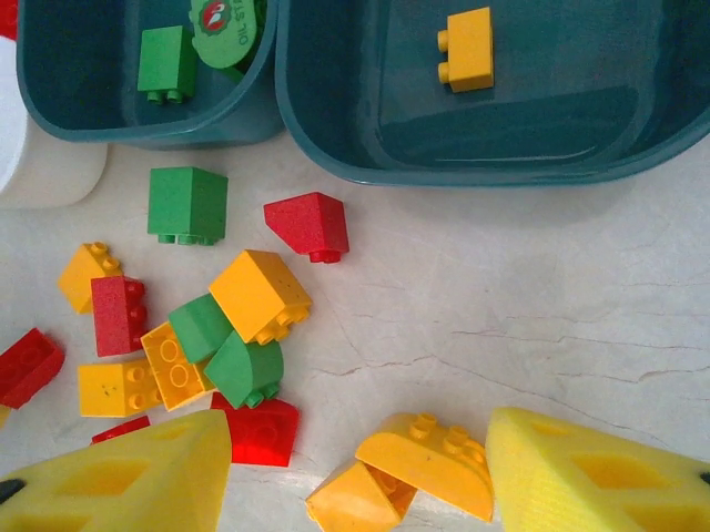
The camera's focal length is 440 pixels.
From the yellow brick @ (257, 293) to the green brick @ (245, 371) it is 4 centimetres.
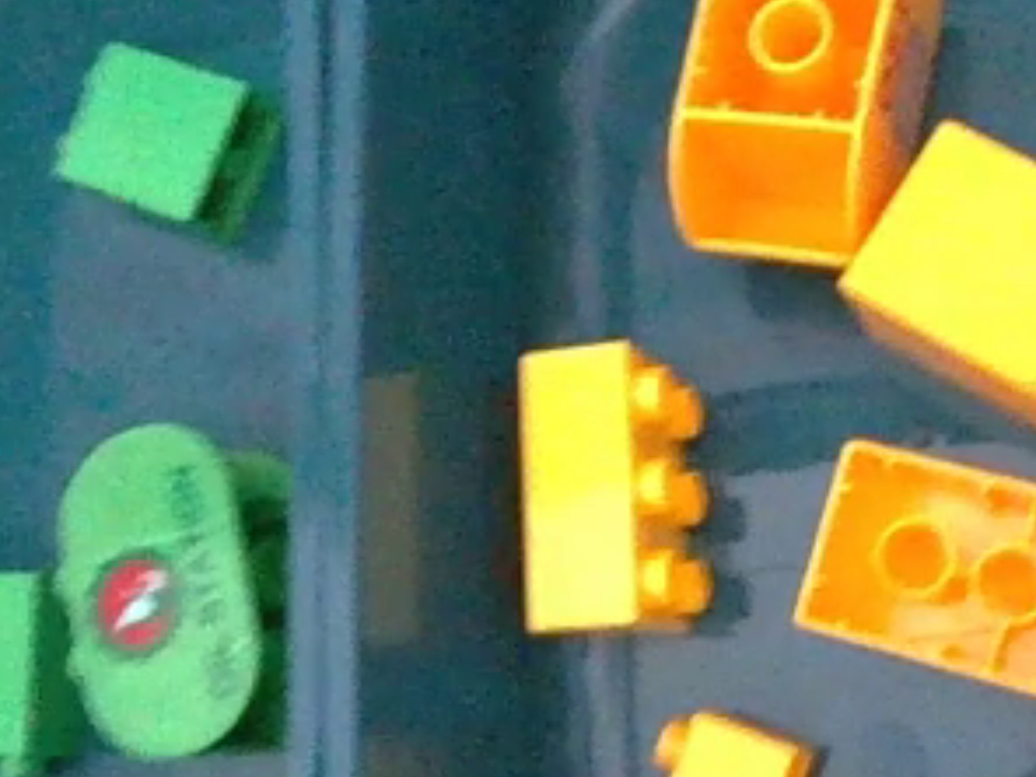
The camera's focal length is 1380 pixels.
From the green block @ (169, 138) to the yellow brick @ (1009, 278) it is 18 centimetres.
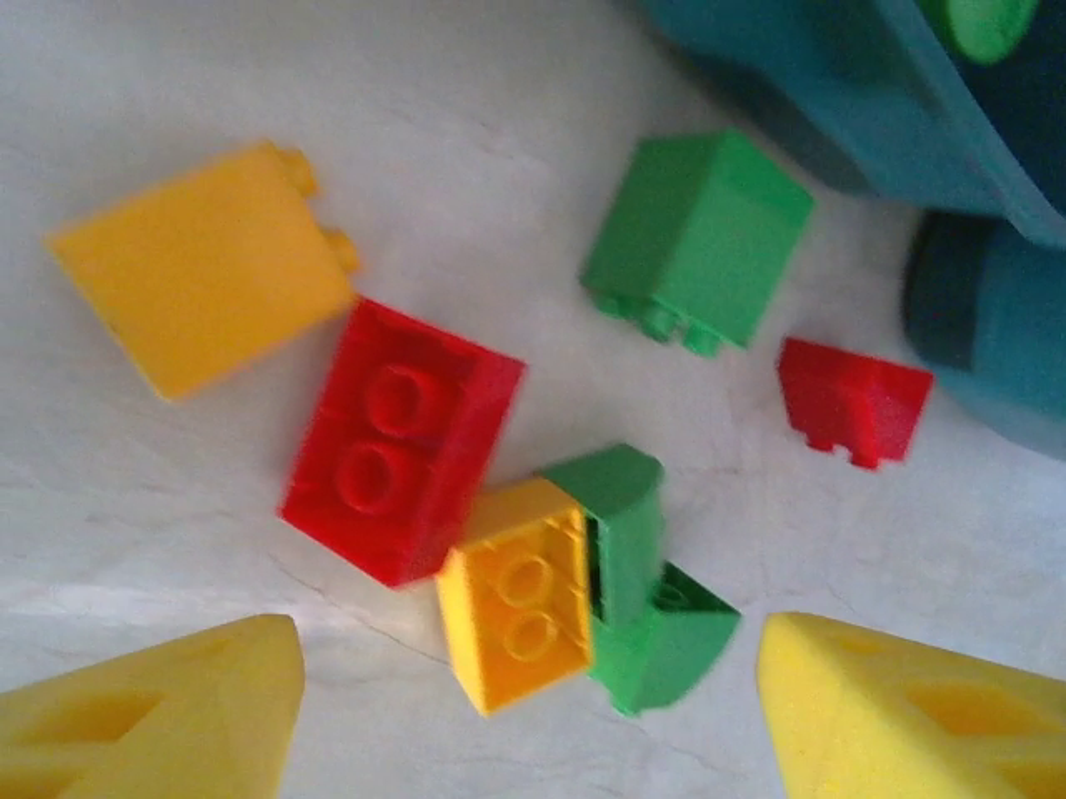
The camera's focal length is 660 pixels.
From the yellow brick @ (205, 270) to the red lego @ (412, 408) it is 4 centimetres.
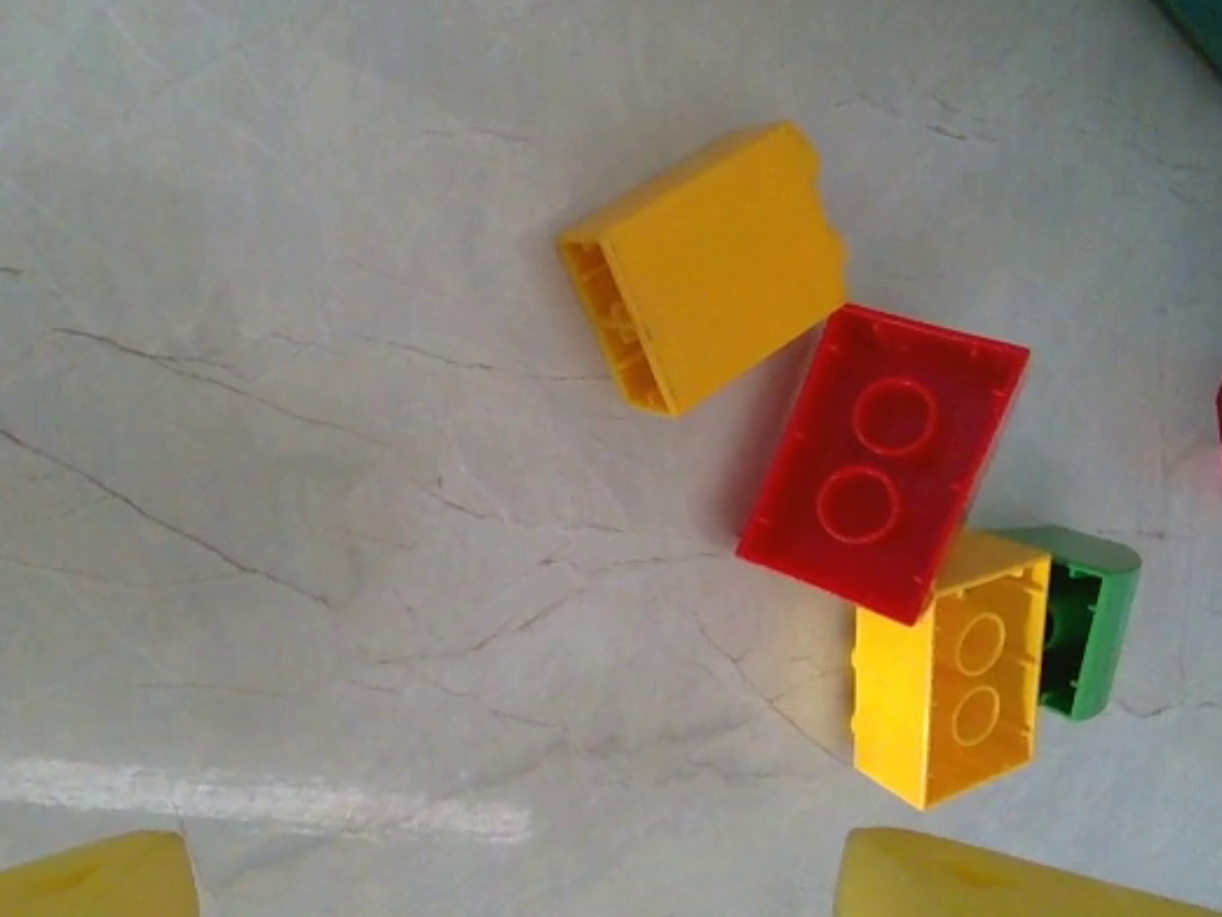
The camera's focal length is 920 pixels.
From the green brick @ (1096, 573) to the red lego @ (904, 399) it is 6 centimetres.
